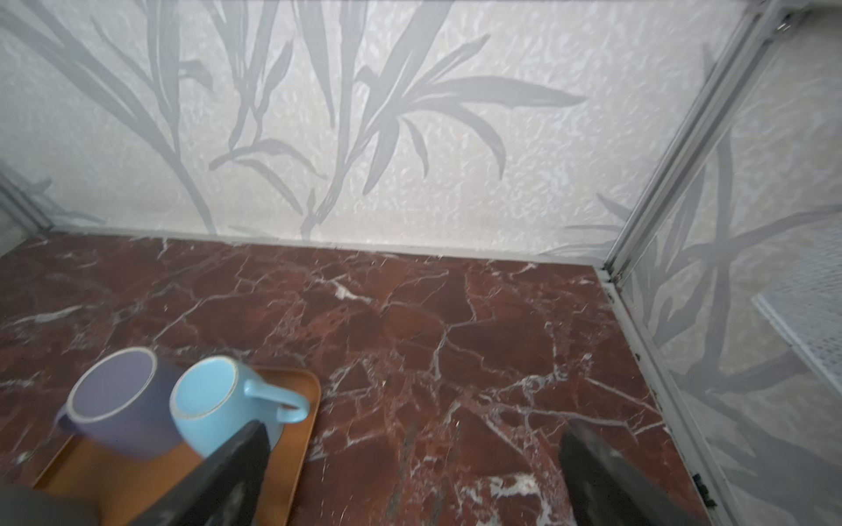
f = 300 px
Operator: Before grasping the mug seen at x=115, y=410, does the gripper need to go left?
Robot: Yes
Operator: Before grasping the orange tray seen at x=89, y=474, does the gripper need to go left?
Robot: Yes
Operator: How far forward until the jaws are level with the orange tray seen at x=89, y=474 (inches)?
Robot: Approximately 5.2 in
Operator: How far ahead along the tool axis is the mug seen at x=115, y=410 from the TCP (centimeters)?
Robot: Approximately 13.3 cm
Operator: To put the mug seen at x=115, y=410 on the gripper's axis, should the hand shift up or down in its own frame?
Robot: Down
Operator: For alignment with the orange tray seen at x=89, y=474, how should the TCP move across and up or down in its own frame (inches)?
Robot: 13.5 in left, 9.6 in down
